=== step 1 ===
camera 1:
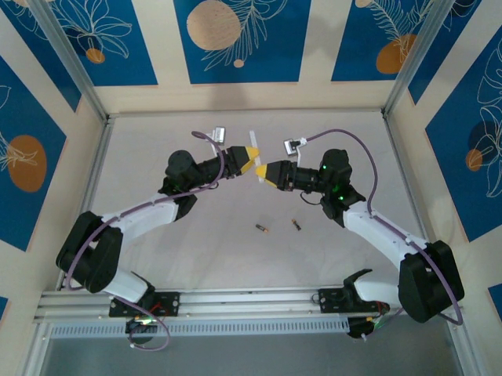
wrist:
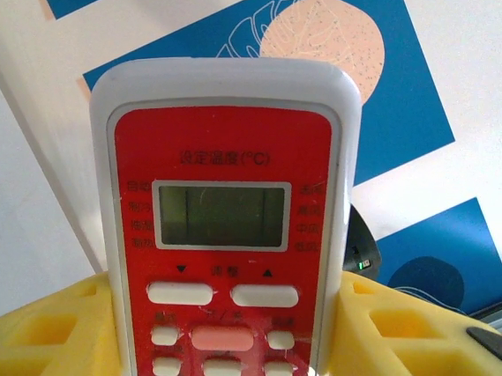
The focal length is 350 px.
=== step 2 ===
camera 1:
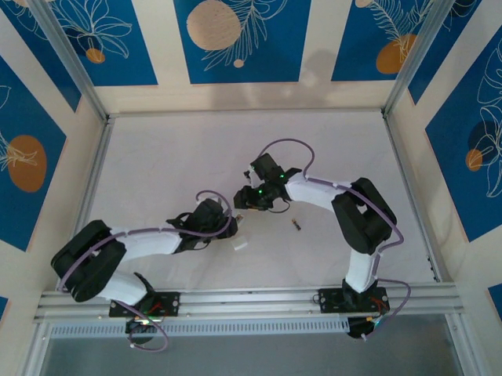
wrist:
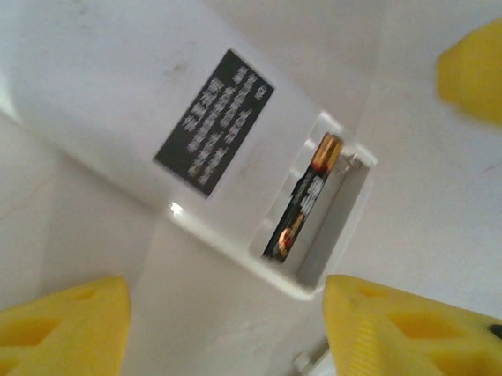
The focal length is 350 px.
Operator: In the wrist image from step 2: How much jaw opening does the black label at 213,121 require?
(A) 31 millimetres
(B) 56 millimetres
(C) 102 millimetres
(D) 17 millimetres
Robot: (D) 17 millimetres
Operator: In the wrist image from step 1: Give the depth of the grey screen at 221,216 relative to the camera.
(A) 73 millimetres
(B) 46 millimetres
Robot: (A) 73 millimetres
